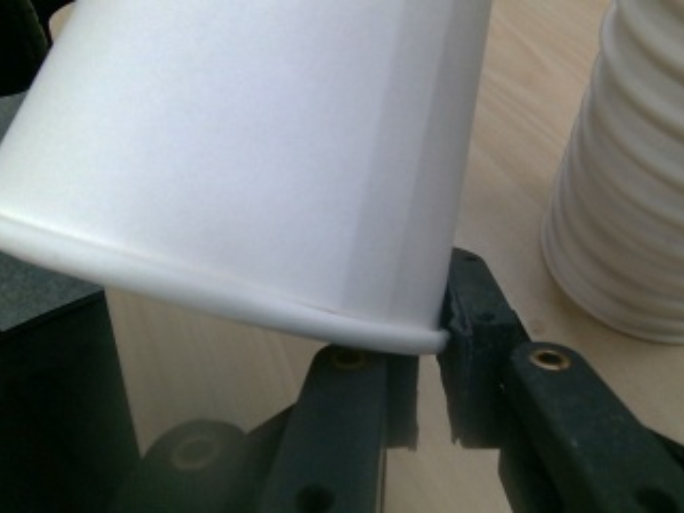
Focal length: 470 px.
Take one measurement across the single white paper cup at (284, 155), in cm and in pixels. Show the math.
Physical size ≈ 7.3 cm
Endpoints: (16, 119), (460, 179)
Apparent size = √((460 - 16)² + (179 - 119)²) = 448 px
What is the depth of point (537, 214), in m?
0.21
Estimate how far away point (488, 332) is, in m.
0.08
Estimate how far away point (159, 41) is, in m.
0.07
